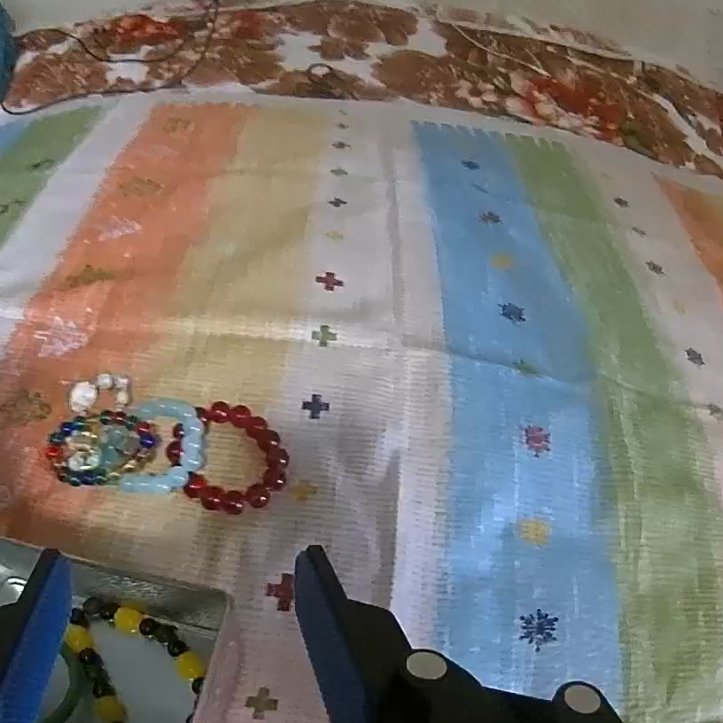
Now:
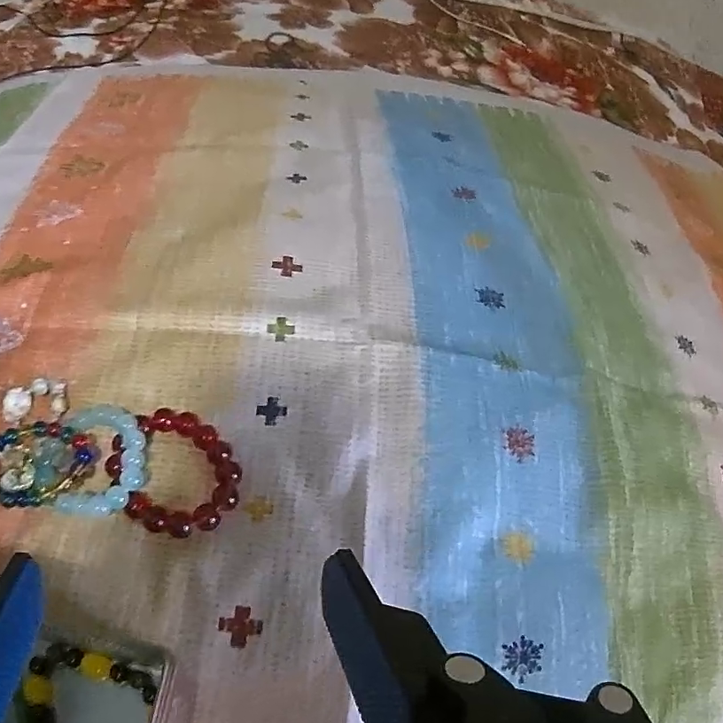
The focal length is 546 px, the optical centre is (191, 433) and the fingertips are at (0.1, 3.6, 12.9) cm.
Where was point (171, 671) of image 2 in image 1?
[224, 631]
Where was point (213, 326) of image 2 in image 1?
[264, 332]
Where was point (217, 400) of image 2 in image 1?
[267, 395]
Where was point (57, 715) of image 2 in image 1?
[103, 661]
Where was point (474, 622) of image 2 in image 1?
[495, 597]
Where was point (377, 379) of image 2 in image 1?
[408, 381]
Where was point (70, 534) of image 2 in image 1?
[132, 510]
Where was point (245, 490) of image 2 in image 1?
[291, 473]
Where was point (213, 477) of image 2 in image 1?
[262, 462]
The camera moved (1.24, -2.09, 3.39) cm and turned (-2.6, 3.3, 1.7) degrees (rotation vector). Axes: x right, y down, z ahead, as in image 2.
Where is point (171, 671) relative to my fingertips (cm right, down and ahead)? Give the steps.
Match in image 1: (224, 631)
Lens distortion: too large to triangulate
Estimated depth ≈ 17.0 cm
Right of the camera ≈ -0.7 cm
Down from the camera ≈ 8.0 cm
Offset = (right, down, depth) - fingertips = (-0.7, 8.0, 17.0) - (0.1, 3.6, 12.9) = (-0.8, 4.4, 4.1) cm
Between the fingers? no
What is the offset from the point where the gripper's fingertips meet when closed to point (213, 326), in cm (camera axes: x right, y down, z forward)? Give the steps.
Match in image 1: (264, 332)
Lens distortion: small
With the camera's turn undone = (264, 332) rotated by (2.6, -3.3, -1.7) degrees = (229, 305)
Shift in y = 305 - 326 = -21 px
Pixels from centre = 305 - 433 = -128 px
Depth = (focal length * move down - pixels from centre * move ahead) / shift = (546 * (-2.09) - (-128) * 3.39) / (-21) = (-1141.14 - (-433.92)) / (-21) = -707.22 / (-21) = 33.7 cm
Right of the camera = (x - centre x) * depth / focal length = (213 - 191) * 33.7 / 546 = 1.4 cm
Down from the camera = (y - centre y) * depth / focal length = (326 - 433) * 33.7 / 546 = -6.6 cm
Offset = (right, down, depth) - fingertips = (1.4, -6.6, 33.7) - (0.1, 3.6, 12.9) = (1.3, -10.2, 20.8) cm
Between the fingers? no
